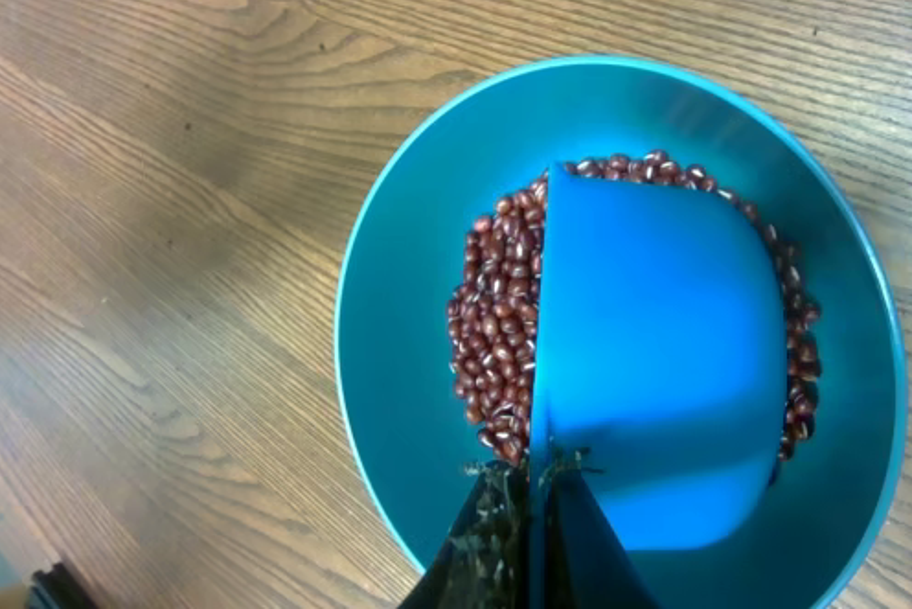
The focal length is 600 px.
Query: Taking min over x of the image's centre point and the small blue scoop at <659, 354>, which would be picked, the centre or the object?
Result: The centre.
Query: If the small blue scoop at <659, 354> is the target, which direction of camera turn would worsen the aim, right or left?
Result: Left.
